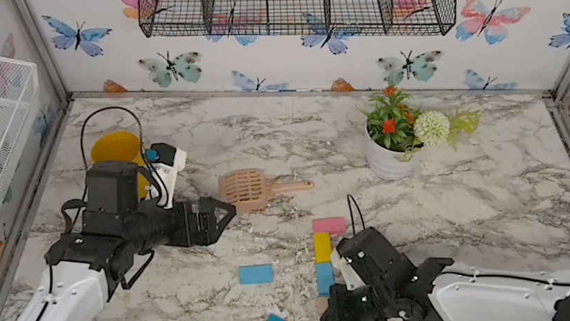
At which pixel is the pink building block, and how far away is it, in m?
(321, 226), 1.023 m
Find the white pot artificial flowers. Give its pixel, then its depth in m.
(397, 133), 0.970 m
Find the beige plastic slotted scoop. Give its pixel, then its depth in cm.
(245, 189), 104.7 cm
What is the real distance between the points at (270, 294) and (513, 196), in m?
0.531
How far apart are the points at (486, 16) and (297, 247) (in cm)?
63.3
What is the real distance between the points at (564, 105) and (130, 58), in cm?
103.7
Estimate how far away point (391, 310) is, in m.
0.691
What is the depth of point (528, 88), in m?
1.266
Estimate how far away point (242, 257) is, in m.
0.970
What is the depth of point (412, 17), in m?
1.124
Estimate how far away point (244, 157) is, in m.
1.122
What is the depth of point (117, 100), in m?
1.251
